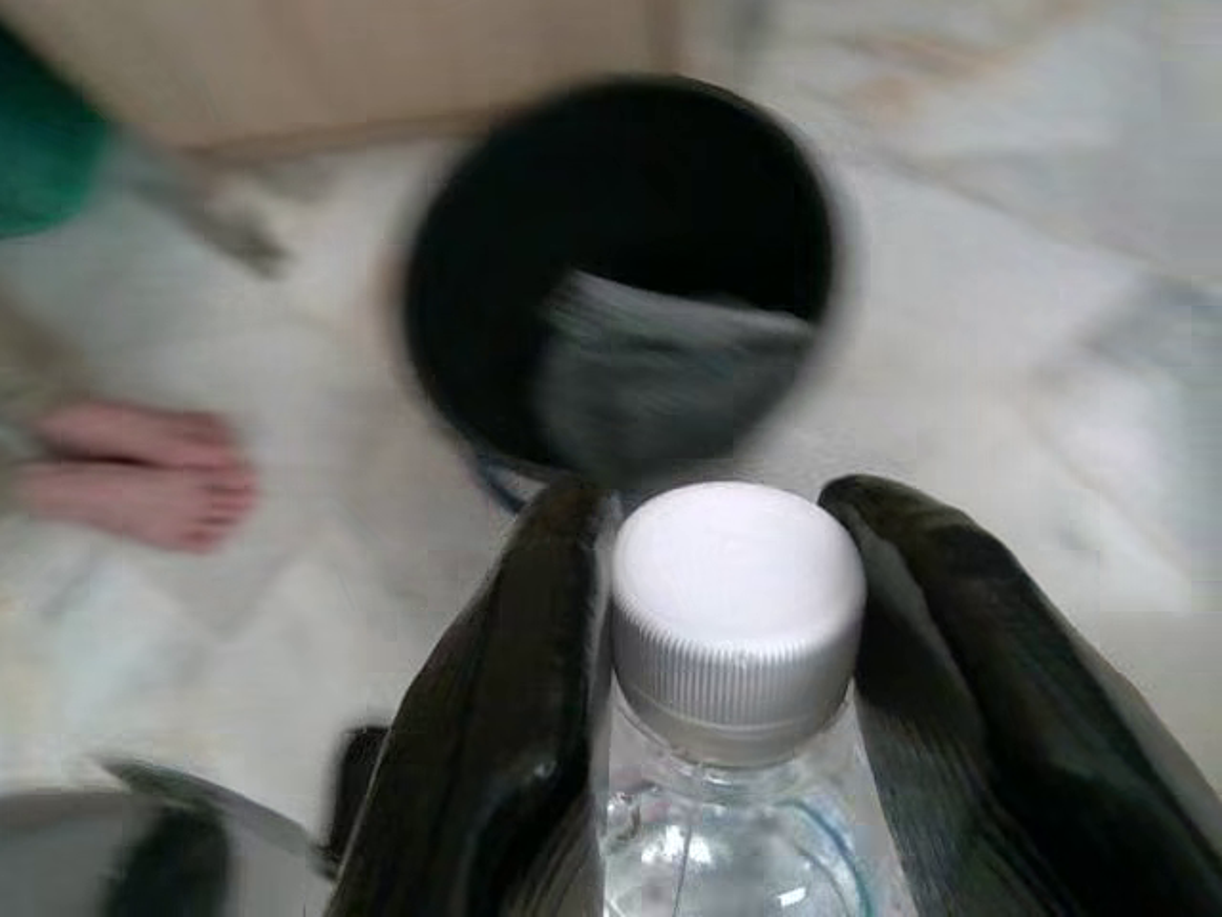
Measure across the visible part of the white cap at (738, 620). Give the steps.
True size ≈ 3.2 cm
Edge pixels: (738, 484), (738, 765)
Size in the image = 765 − 484 = 281 px
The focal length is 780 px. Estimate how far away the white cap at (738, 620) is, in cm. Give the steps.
Depth = focal length × true size / size in the image = 780 × 3.2 / 281 = 8.9 cm
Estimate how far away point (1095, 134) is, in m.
0.826
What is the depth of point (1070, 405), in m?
0.726
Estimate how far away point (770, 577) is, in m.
0.083
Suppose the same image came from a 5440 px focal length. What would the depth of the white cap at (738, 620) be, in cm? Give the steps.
Depth = focal length × true size / size in the image = 5440 × 3.2 / 281 = 62.0 cm
